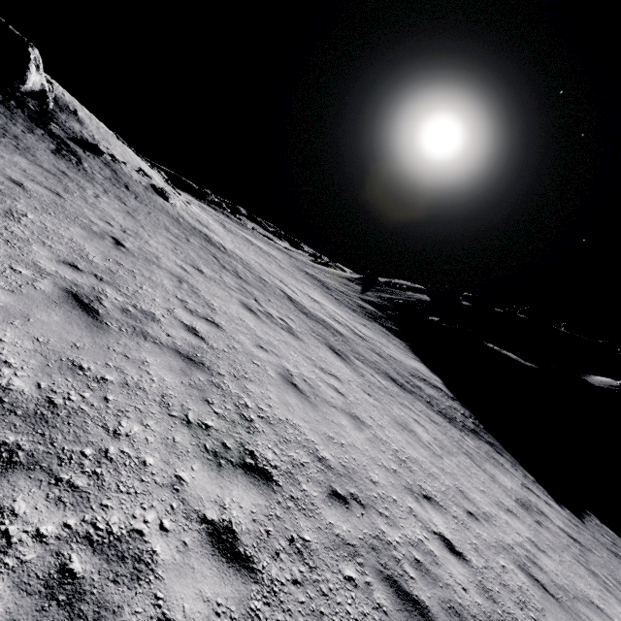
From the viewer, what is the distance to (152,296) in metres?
6.52

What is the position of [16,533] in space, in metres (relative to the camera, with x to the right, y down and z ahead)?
(-1.92, 1.46, 2.03)

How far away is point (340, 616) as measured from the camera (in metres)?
2.88

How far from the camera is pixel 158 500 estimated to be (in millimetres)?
2797

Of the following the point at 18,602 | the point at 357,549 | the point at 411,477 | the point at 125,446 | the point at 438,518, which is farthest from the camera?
the point at 411,477

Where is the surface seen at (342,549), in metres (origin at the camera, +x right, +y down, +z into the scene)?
(0.37, 2.78, 3.60)

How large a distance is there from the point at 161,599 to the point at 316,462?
2.91 meters

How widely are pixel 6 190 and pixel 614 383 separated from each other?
4142 centimetres

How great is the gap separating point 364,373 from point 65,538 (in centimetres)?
1102

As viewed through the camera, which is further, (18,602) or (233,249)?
(233,249)

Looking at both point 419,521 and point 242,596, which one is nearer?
point 242,596

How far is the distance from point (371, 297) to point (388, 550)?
4101 centimetres

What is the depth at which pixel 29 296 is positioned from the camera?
4.14 metres

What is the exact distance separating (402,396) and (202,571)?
11.5 metres

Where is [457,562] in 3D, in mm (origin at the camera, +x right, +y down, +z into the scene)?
(2273, 3893, 4801)

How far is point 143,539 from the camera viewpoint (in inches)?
96.2

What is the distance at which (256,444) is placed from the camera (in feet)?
14.2

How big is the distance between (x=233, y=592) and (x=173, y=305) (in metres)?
5.42

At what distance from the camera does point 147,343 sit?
15.9 ft

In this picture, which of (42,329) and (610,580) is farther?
(610,580)

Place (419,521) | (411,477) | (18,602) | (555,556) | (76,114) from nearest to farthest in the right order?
1. (18,602)
2. (419,521)
3. (411,477)
4. (555,556)
5. (76,114)

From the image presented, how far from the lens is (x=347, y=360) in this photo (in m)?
12.6

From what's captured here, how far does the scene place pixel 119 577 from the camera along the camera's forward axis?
7.07 ft
